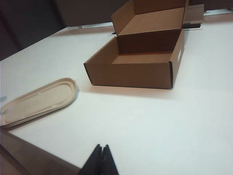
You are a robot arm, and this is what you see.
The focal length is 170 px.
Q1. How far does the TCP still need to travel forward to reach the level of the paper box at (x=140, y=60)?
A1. The paper box at (x=140, y=60) lies ahead of the gripper tips, along the gripper axis, by 38.9 cm.

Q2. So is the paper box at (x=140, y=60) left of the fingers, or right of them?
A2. Measured against the claw, the paper box at (x=140, y=60) lies right.

